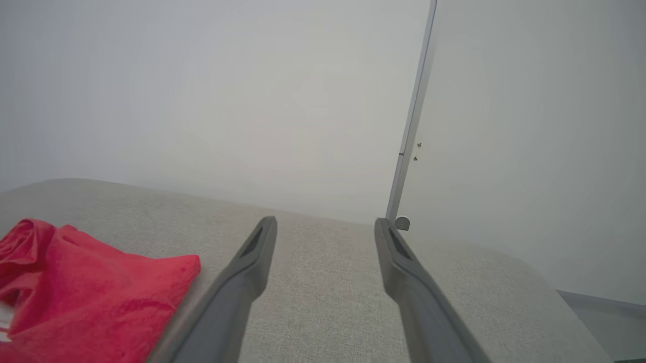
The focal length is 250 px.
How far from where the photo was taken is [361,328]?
0.837ft

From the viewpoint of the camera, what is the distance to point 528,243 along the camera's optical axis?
0.724 m

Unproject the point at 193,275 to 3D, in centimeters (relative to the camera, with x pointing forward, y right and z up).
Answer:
(27.0, -14.3, -10.3)

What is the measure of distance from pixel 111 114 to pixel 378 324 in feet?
2.657

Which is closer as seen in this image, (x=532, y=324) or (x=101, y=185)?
(x=532, y=324)

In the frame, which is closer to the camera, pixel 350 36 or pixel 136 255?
pixel 136 255

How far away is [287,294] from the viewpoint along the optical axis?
285 millimetres

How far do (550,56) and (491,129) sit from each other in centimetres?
20.3

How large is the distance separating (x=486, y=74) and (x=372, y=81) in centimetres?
28.7

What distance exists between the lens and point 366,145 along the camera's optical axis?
617 mm

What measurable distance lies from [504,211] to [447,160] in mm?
233

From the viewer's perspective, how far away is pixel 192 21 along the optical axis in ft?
1.791

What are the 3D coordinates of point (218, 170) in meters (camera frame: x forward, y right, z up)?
(0.684, -0.288, 0.033)

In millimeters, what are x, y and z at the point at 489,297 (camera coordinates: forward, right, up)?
(313, 217, -149)

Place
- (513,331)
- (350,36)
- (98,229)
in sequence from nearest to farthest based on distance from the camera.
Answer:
(513,331) < (98,229) < (350,36)

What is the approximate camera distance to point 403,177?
26.85 inches

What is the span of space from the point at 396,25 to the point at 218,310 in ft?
1.975

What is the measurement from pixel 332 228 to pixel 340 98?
323mm

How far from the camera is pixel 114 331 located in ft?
0.640

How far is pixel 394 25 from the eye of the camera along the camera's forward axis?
509mm

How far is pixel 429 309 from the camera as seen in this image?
65mm

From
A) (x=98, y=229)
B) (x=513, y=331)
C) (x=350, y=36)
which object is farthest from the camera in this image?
(x=350, y=36)

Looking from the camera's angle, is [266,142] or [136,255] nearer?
[136,255]
